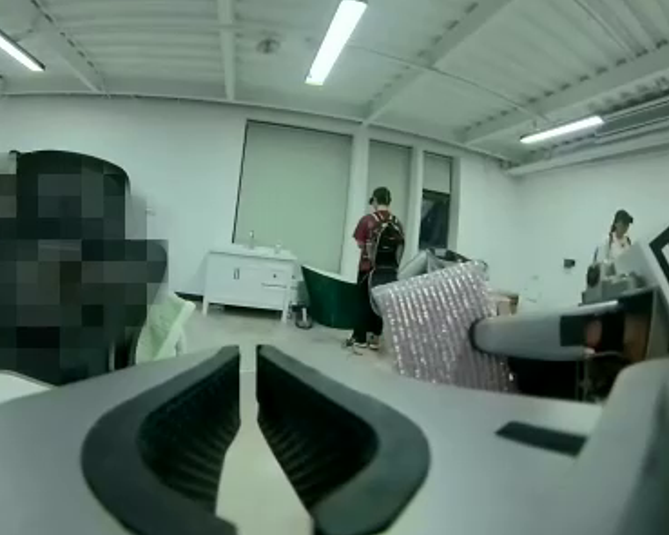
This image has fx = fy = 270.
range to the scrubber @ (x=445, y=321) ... 21 cm
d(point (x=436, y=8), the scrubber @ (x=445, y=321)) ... 254 cm
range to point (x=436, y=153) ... 429 cm
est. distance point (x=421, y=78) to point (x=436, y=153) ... 197 cm
